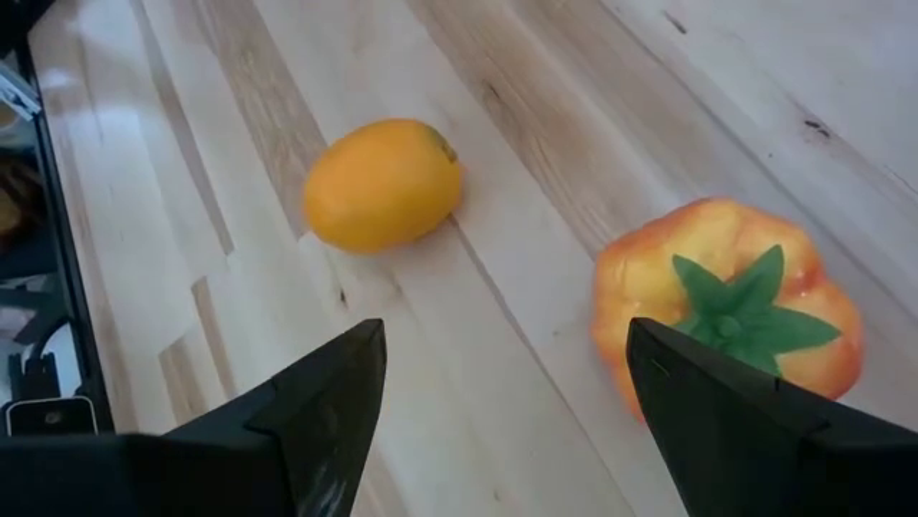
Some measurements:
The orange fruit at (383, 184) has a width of 0.08 metres.
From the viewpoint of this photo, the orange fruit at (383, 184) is 0.20 metres away.
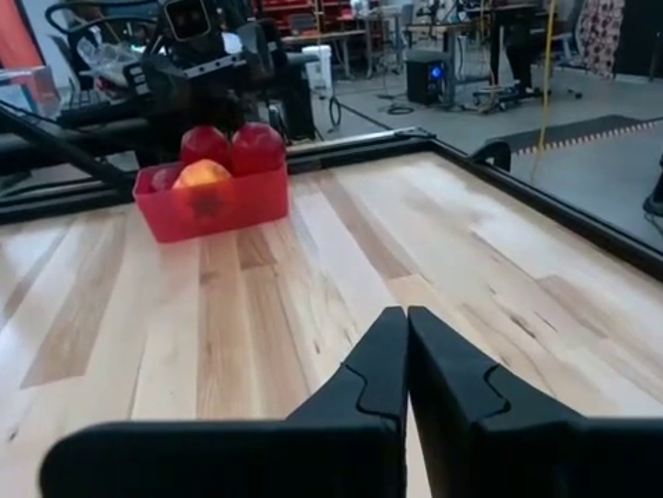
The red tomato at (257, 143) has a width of 0.06 metres.
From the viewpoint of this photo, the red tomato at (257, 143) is 0.54 metres away.
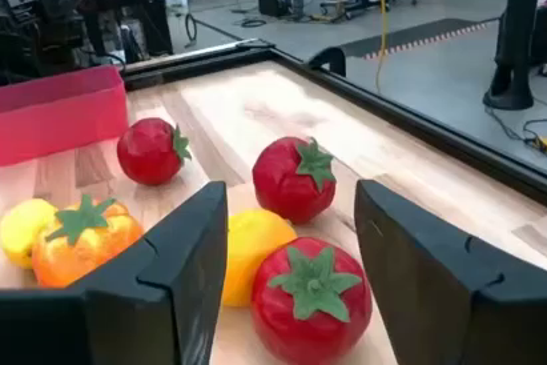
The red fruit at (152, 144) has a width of 0.06 metres.
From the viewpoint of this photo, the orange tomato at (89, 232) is 0.28 metres away.
